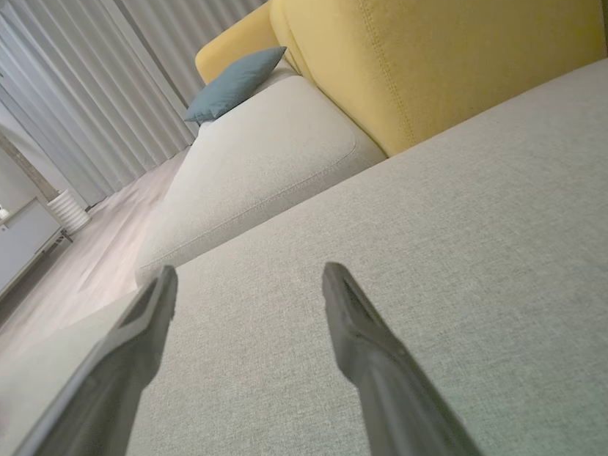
600 centimeters: is the surface at [170, 20] farther than that from the camera? Answer: no
From where this photo was taken, how far away is the surface at [557, 64]? Answer in a sentence. Answer: Its depth is about 55.2 centimeters.
Give the depth of the surface at [69, 193] relative to the camera. Answer in a sentence. Answer: I'd say 319.9 centimeters.
camera to the surface at [125, 152] distance pls
Tell me briefly. Answer: Close to 376.0 centimeters.
Tell me the distance between the camera and the surface at [563, 86]. Tell me briefly. Answer: Maybe 43.4 centimeters.
Distance from camera: which is greater, the surface at [154, 351] or the surface at [541, 219]? Answer in a sentence. Answer: The surface at [541, 219] sits farther back.
